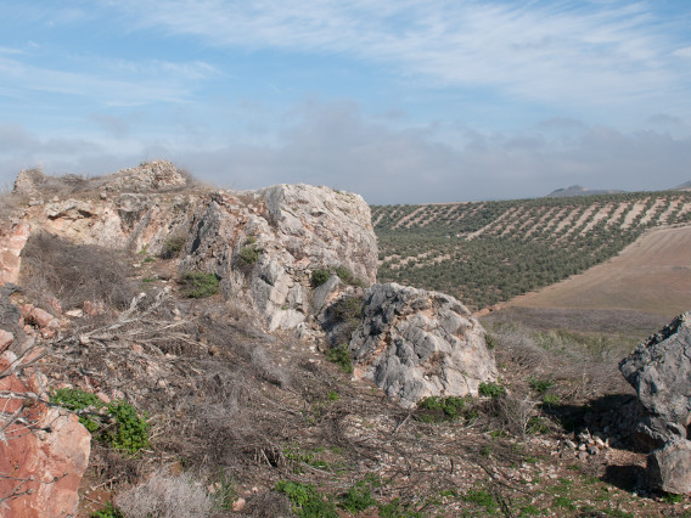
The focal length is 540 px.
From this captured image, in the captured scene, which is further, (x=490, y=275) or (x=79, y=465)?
(x=490, y=275)

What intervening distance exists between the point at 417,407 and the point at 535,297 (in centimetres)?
2358

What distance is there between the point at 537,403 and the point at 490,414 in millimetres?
1021

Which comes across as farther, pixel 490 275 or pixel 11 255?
pixel 490 275

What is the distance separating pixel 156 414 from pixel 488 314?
18.3 meters

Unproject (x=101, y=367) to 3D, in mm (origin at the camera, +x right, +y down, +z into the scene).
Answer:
(-3554, 1590, 7632)

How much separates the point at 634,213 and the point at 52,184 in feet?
171

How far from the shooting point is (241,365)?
9521 millimetres

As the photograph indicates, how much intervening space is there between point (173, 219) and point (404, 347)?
8.31 metres

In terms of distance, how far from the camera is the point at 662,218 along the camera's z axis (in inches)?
2049

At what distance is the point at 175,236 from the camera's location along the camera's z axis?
48.9 ft

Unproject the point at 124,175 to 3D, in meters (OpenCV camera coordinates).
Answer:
(-7.24, -2.73, 17.20)

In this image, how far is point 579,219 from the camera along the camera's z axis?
52408mm

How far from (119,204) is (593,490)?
1361 centimetres

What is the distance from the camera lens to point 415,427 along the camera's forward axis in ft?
30.2

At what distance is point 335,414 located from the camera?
30.0ft

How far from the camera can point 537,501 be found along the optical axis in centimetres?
736

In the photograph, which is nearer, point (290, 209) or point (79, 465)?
point (79, 465)

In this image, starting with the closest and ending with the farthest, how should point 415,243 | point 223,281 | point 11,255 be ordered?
point 11,255, point 223,281, point 415,243

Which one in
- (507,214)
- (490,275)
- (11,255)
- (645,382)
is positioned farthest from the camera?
(507,214)

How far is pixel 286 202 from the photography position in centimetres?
1448

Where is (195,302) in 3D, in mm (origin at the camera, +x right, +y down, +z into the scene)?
(-3425, 984, 12116)

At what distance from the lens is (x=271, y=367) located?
32.2ft
